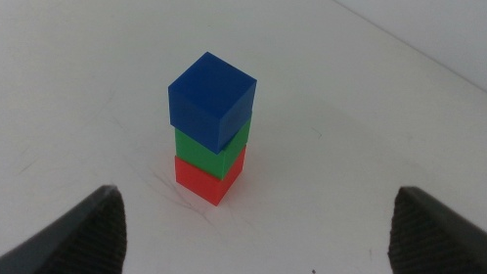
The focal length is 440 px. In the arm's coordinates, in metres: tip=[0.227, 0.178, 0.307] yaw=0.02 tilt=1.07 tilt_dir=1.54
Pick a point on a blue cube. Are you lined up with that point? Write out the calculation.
Blue cube: pixel (210, 100)
Spot straight below the gripper: below the image
Gap right in the image ≈ -0.015 m
Gap up in the image ≈ 0.166 m
Image right, in the arm's axes = (cos(yaw), sin(yaw)) = (cos(0.02), sin(0.02)) = (1.000, 0.020)
Image up, in the arm's axes = (-sin(yaw), cos(yaw)) = (-0.020, 1.000)
Move = gap right * image right + gap up * image up = -0.015 * (1.000, 0.020) + 0.166 * (-0.020, 1.000) = (-0.018, 0.166) m
Target = tip + move = (0.227, 0.178) + (-0.018, 0.166) = (0.209, 0.344) m
Distance to move = sqrt((-0.018)^2 + 0.166^2) = 0.167 m
Lined up (within 0.02 m)? 0.167 >= 0.02, so no
